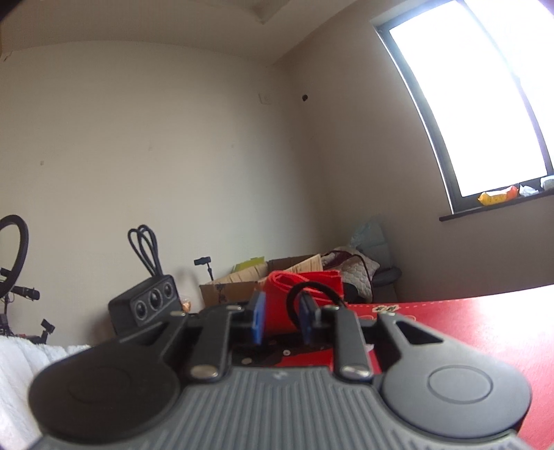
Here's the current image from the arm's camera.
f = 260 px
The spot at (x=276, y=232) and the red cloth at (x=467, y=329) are 119.8 centimeters apart.
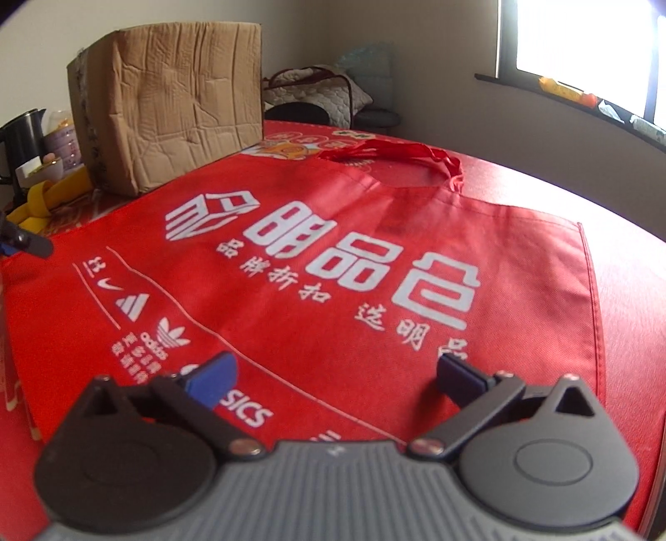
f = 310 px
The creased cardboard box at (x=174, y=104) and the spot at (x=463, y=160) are 47.5 centimeters apart.
